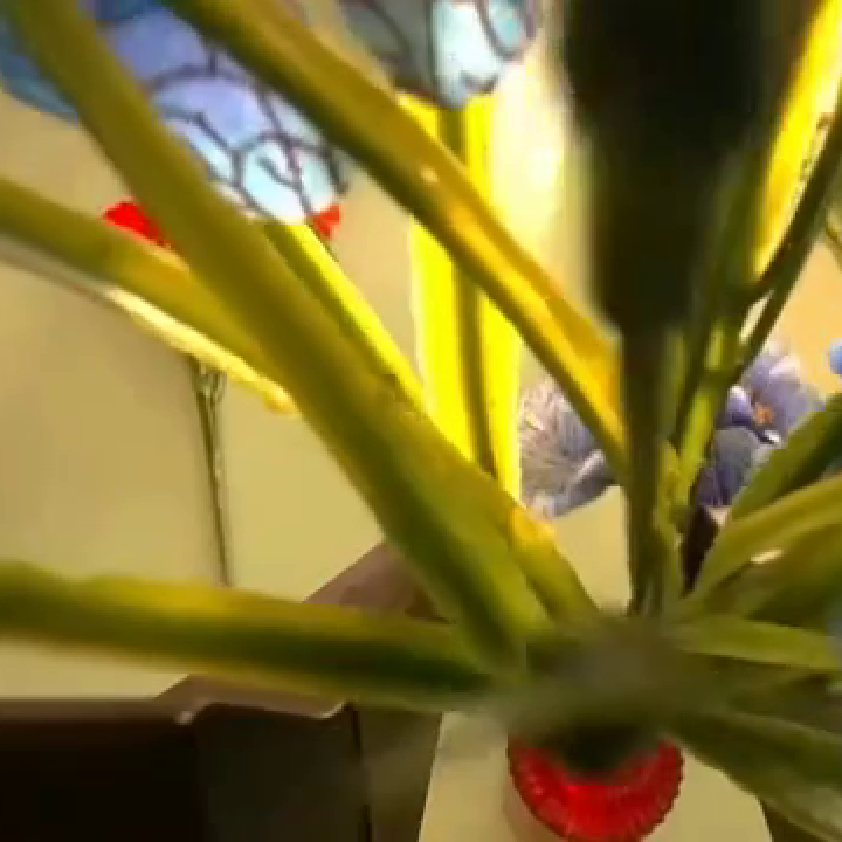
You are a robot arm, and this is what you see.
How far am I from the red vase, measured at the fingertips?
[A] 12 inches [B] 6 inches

B

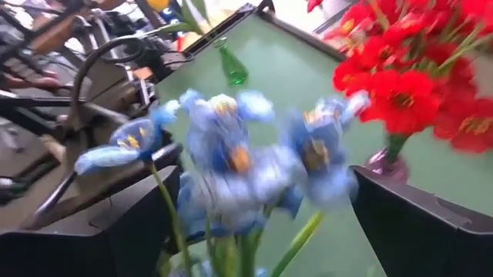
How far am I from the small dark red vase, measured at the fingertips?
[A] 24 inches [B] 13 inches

B

